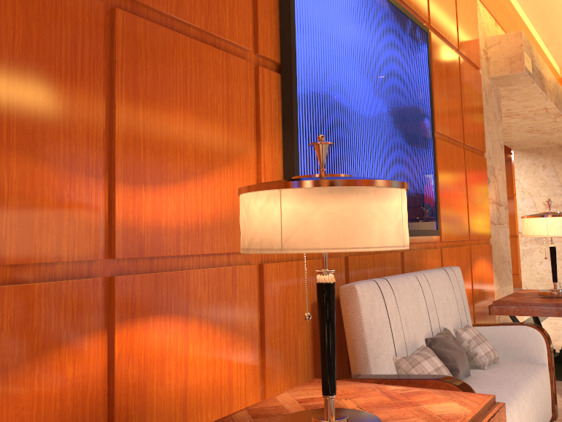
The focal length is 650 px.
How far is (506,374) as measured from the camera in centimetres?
346

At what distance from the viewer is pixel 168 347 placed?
207 cm

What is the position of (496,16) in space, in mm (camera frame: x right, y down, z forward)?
(2385, -2148, 6986)

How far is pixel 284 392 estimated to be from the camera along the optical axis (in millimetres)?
2295

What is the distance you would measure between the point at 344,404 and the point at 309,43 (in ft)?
5.19

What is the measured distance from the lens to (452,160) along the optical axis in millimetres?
4991

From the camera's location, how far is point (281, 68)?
2.75 m

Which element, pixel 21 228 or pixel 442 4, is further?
pixel 442 4

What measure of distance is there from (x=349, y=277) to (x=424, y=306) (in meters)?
0.43

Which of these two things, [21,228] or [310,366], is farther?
[310,366]

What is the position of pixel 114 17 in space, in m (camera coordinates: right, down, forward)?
(-0.50, -0.58, 1.92)

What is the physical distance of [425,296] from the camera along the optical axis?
11.1ft

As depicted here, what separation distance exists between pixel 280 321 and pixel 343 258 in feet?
2.17

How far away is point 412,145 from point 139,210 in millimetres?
2442

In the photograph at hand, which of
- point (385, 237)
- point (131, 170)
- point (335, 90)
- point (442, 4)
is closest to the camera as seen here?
point (385, 237)

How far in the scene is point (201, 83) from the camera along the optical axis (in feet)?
7.43

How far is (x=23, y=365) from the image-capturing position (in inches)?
63.5

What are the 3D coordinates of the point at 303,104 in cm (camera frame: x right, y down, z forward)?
(10, -47, 281)

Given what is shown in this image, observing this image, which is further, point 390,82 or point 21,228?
point 390,82

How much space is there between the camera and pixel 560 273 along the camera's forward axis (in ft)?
38.9

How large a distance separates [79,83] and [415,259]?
281 centimetres

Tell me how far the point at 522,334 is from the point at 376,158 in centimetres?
143

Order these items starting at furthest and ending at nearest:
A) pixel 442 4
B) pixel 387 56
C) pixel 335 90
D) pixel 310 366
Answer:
pixel 442 4
pixel 387 56
pixel 335 90
pixel 310 366
